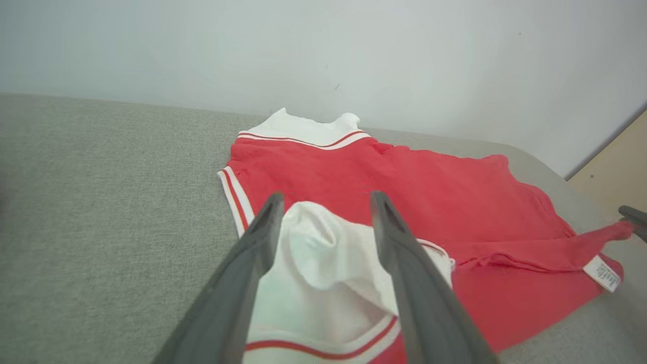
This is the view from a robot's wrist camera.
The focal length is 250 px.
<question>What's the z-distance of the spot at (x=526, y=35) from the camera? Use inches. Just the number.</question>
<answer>20.5</answer>
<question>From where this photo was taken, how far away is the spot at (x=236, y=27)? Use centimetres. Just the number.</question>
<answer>37.1</answer>
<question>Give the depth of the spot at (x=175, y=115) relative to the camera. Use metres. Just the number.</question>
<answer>0.274</answer>
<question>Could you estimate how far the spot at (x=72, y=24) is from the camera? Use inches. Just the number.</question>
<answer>12.2</answer>
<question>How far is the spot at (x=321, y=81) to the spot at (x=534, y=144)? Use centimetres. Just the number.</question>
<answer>80.3</answer>
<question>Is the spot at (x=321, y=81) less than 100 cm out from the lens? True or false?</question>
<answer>true</answer>
